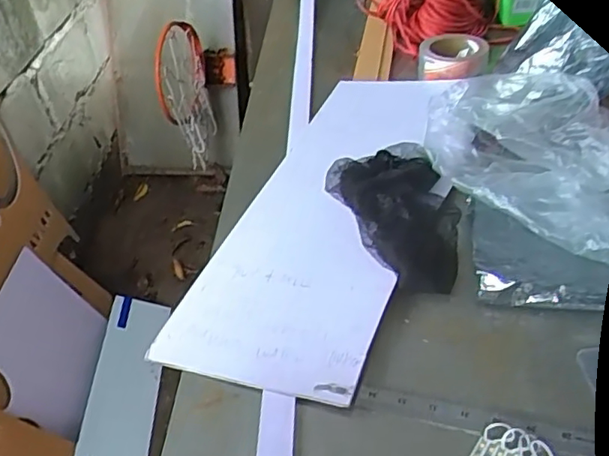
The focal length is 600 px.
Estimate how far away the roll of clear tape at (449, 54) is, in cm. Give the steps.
Edge pixels: (417, 58), (488, 55)
True size: about 10.9 cm
Size in the image = sqrt((488 - 417)^2 + (58 - 55)^2) = 71 px
Depth = focal length * true size / size in the image = 600 * 10.9 / 71 = 92.1 cm
